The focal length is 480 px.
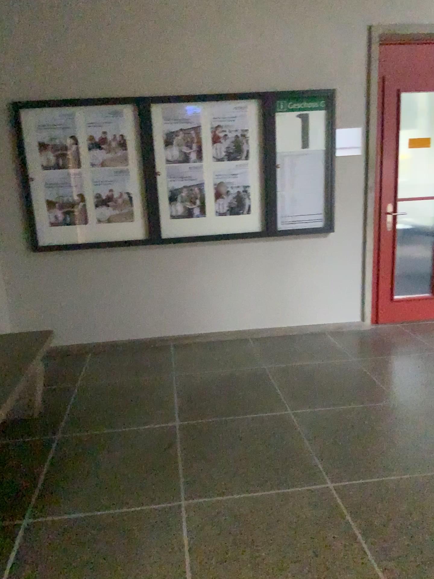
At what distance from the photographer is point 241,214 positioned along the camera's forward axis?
3977mm

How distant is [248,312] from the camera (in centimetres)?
418

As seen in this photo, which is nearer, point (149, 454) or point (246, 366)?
point (149, 454)

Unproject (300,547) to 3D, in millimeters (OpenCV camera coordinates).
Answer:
(323, 1008, 1834)

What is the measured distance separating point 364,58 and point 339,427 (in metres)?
2.86

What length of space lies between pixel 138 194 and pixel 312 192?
56.4 inches

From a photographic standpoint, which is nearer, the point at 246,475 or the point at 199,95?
the point at 246,475

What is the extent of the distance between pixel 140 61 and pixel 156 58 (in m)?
0.12

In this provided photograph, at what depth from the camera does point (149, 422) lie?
9.19 ft

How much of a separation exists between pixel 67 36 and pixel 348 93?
219cm

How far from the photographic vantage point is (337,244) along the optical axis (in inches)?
162

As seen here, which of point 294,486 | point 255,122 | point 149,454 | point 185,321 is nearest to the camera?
point 294,486

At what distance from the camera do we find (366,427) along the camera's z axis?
2.64 meters

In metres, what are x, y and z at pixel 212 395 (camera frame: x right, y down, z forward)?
(-0.02, 0.73, 3.11)

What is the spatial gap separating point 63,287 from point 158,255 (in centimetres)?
82

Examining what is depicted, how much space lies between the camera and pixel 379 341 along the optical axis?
3938 mm

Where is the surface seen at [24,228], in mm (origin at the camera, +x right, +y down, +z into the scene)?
(-1516, -434, 3809)

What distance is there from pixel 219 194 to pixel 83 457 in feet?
7.46

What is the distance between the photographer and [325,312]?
4.25 metres

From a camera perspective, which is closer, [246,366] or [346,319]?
[246,366]

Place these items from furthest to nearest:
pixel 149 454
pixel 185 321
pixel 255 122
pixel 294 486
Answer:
pixel 185 321 → pixel 255 122 → pixel 149 454 → pixel 294 486

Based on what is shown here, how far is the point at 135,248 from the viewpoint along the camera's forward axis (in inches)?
155

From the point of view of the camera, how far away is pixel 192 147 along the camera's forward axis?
3.81 metres
